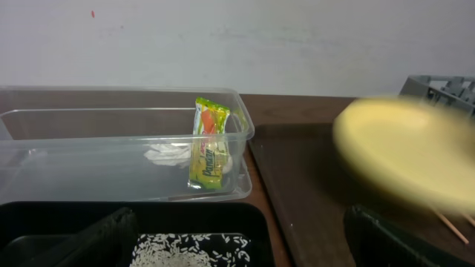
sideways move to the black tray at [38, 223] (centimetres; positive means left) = 20.2
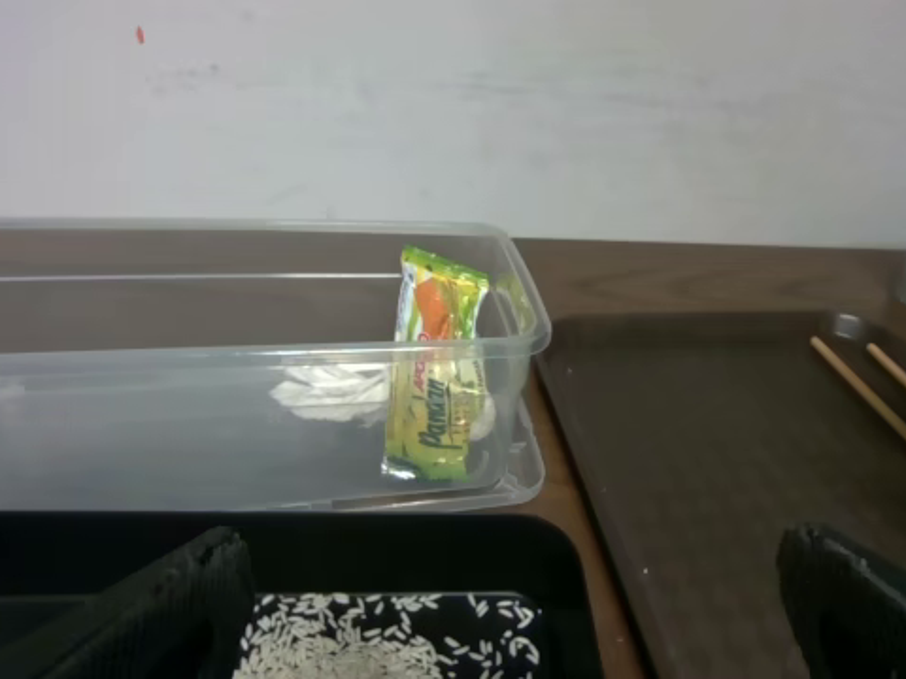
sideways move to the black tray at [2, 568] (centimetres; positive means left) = 20.2
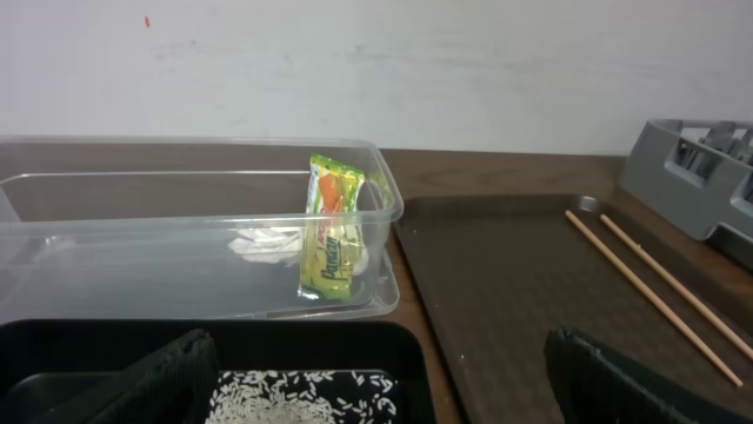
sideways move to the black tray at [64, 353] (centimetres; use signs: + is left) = 20.1
